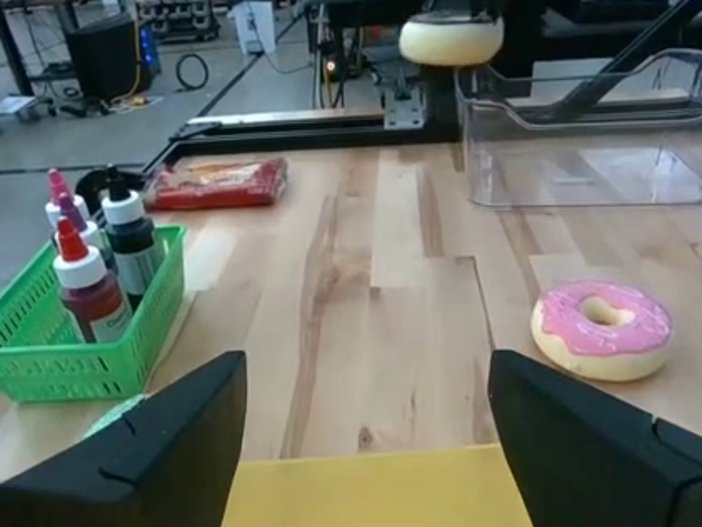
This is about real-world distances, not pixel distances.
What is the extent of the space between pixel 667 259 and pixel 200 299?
378mm

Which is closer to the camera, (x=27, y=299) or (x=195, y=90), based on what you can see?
(x=27, y=299)

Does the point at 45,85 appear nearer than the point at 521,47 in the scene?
No

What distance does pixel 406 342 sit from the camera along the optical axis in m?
0.378

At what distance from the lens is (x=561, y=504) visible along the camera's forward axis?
0.271 feet

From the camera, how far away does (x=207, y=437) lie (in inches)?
3.07

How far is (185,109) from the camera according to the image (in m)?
3.929

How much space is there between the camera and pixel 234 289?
1.468ft

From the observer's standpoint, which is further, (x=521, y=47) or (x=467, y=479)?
(x=521, y=47)

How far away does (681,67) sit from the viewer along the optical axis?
61.7 centimetres

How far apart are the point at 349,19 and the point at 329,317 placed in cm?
77.4

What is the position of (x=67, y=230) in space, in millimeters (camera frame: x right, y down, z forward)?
(-164, -19, 304)

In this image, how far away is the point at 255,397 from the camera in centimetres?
34.0

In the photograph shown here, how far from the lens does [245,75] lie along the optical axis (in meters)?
4.592

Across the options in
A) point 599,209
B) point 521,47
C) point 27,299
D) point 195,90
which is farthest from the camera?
point 195,90

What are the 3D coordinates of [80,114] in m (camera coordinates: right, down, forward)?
(-2.064, -1.139, 4.028)

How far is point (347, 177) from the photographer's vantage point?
630 mm

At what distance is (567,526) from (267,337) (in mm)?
324

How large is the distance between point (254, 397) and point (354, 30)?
959mm

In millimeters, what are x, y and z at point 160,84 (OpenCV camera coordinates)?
(-1637, -1539, 4583)

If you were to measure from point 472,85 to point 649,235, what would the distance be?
0.228m

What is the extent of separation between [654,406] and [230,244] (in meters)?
0.364

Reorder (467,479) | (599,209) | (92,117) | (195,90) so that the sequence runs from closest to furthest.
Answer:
(467,479) → (599,209) → (92,117) → (195,90)
